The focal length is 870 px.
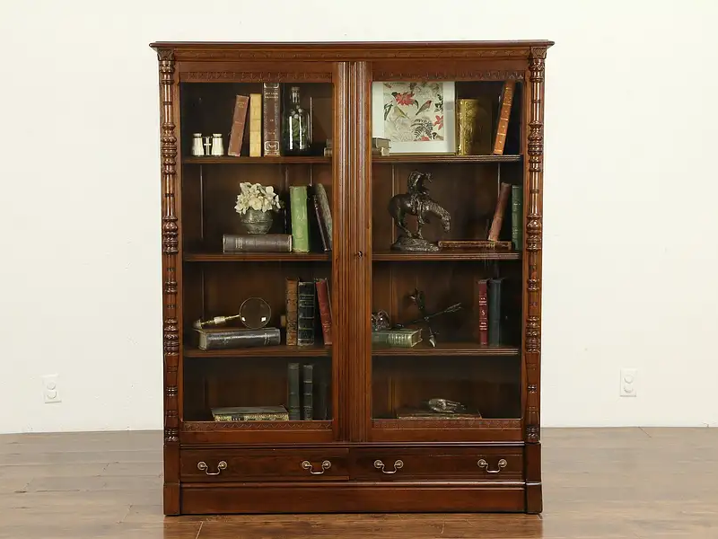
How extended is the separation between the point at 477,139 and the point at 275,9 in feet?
4.51

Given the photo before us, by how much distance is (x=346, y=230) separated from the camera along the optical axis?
2984mm

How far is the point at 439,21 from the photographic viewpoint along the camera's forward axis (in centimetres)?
392

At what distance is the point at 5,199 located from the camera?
390 cm

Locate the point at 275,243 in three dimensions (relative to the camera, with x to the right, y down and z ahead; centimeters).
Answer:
(-29, -9, 302)

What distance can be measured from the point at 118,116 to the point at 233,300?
1.35 m

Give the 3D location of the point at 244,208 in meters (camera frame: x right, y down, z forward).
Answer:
(-0.40, -0.21, 3.01)

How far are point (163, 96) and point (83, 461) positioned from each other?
1.59 meters

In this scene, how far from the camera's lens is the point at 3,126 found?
152 inches

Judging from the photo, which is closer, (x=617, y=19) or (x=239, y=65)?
(x=239, y=65)

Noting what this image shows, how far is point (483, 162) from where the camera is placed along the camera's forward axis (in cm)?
301

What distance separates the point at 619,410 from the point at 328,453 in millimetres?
1718

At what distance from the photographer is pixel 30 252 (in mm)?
3933

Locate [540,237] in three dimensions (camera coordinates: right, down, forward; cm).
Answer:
(62, -11, 298)

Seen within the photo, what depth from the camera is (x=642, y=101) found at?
399cm

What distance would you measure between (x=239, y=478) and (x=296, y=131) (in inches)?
47.8

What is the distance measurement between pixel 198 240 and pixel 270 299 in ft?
1.06

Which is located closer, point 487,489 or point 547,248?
point 487,489

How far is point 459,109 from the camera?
3002mm

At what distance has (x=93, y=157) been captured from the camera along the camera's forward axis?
3.92m

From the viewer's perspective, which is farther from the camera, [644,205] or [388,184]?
[644,205]
